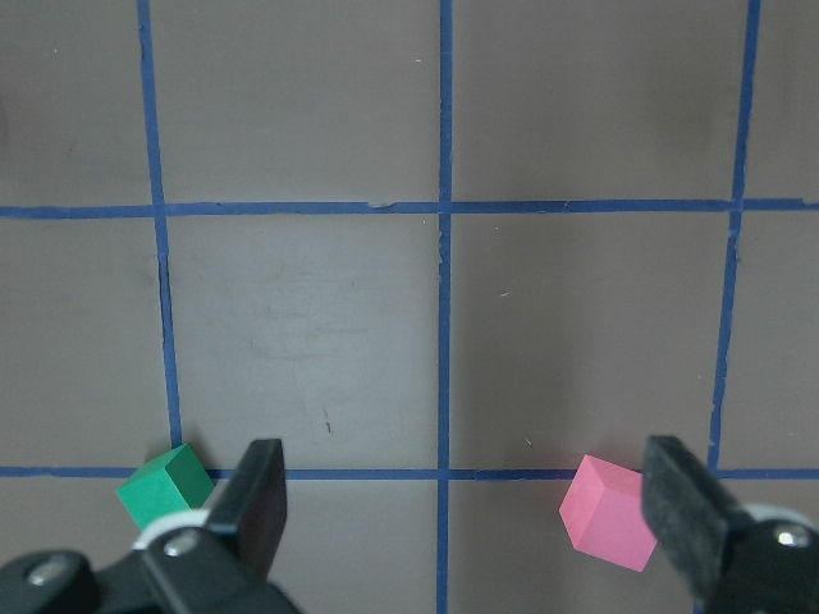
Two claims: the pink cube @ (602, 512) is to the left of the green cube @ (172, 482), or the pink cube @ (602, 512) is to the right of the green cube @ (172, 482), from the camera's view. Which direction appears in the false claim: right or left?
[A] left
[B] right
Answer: A
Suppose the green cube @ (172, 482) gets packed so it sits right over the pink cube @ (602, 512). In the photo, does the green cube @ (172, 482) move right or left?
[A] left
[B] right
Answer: B
